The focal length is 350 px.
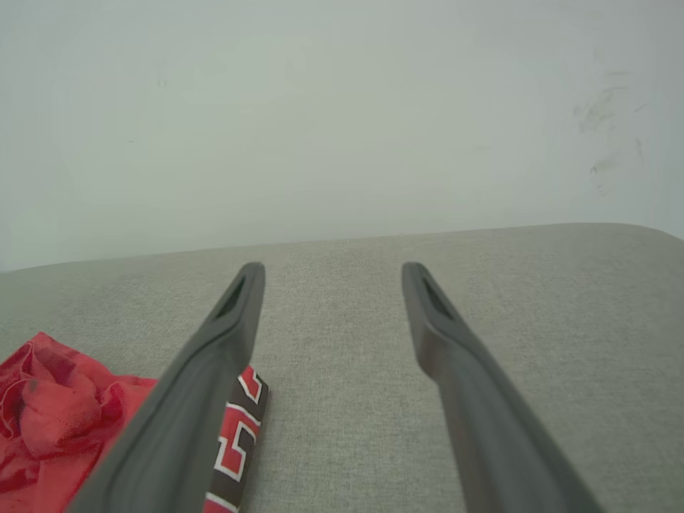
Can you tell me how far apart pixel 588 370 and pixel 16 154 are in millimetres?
1063

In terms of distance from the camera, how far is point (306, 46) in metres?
0.57

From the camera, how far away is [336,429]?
230 mm

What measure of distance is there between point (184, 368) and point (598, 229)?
1.761 ft

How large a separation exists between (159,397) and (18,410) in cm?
22.7

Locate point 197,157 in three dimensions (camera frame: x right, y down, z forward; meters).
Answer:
(-0.288, -0.197, 0.678)

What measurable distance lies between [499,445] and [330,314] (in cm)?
27.3

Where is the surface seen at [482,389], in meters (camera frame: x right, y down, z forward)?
(0.029, 0.027, 0.072)

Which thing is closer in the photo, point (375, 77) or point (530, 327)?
point (530, 327)

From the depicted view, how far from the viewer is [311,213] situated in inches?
27.74

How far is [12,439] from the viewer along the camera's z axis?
0.653 feet

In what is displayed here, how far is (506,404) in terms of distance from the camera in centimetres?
6.9

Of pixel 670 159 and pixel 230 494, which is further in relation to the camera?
pixel 670 159

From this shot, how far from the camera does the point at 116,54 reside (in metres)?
0.61

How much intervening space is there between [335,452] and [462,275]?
0.23 meters

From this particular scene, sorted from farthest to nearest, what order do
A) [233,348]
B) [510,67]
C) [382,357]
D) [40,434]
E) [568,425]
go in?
[510,67] > [382,357] > [568,425] > [40,434] > [233,348]

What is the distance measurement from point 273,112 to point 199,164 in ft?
0.62

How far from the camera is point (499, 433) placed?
0.07m

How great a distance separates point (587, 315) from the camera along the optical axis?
29.8 cm

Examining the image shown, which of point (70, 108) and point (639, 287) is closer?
point (639, 287)

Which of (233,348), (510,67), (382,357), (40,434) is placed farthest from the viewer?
(510,67)

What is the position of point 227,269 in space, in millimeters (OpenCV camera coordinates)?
(-149, 16, 451)

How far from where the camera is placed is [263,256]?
1.587 ft
